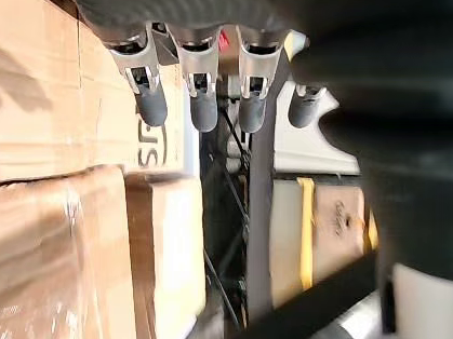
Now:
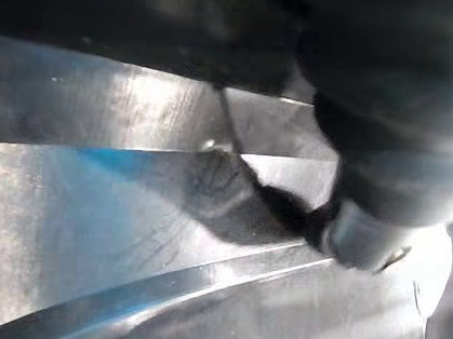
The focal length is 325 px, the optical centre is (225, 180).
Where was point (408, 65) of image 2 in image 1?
moved
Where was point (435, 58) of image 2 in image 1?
on the gripper
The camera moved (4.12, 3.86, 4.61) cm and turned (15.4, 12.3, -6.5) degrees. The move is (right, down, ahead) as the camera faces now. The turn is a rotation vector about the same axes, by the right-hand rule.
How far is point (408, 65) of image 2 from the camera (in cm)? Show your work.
Same point in image 1: it moved, so can't triangulate
Depth ≈ 6.3 cm
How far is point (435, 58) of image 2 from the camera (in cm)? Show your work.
Same point in image 1: it moves with the camera, so can't triangulate
Depth ≈ 6.1 cm
